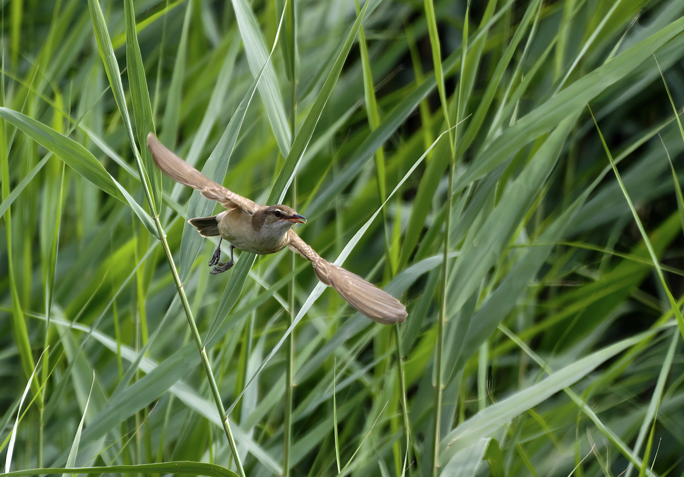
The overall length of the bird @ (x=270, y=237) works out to 246 mm.
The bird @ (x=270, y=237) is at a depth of 731 mm.
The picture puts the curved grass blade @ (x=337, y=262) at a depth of 756 mm.
